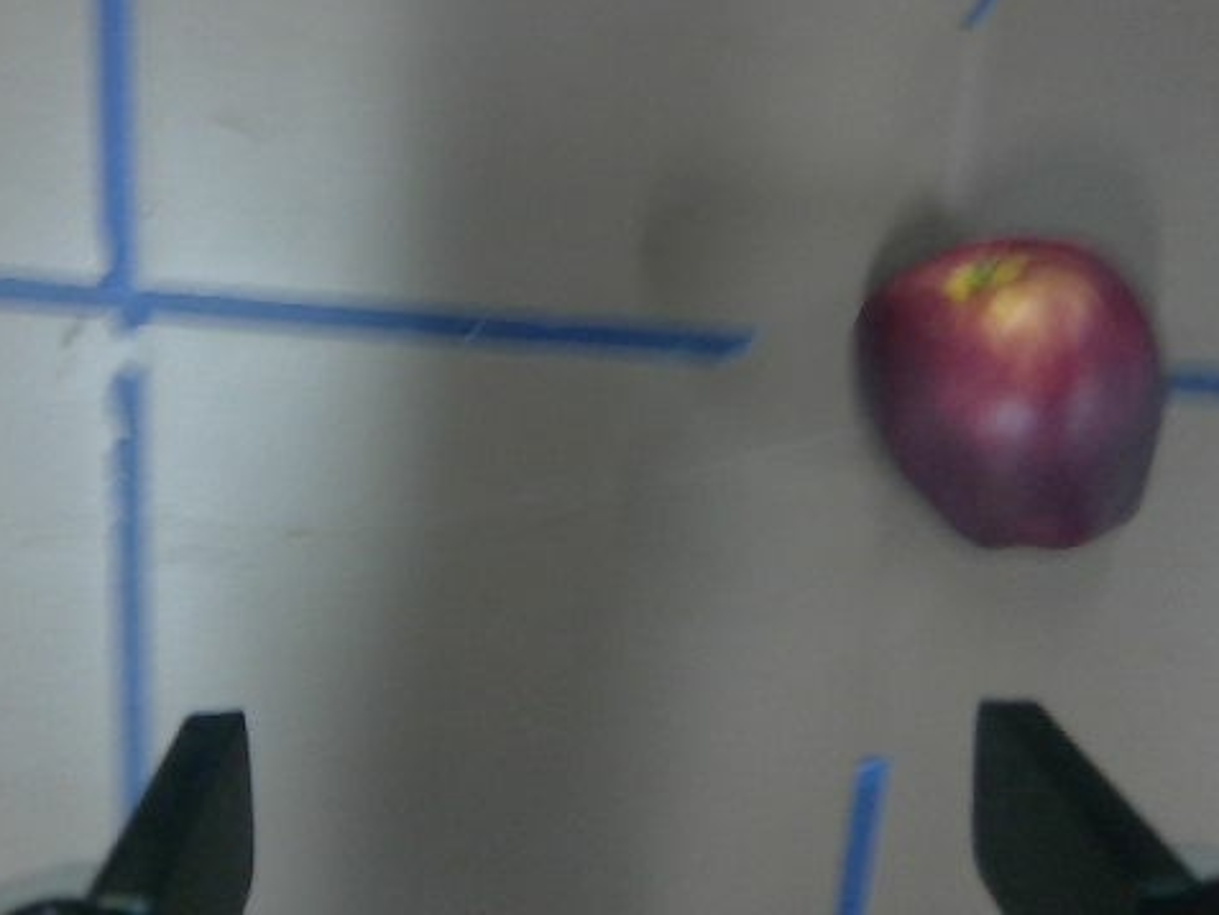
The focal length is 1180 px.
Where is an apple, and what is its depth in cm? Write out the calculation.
Position in the image: (1008, 351)
Opposite edges: (979, 244), (1055, 549)
Apparent size = √((1055 - 979)² + (549 - 244)²) = 314 px
Physical size ≈ 8.1 cm
Distance from the camera = focal length × physical size / apparent size = 1180 × 8.1 / 314 = 30.4 cm
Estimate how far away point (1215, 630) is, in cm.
37.5
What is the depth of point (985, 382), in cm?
29.1
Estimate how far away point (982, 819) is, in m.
0.143
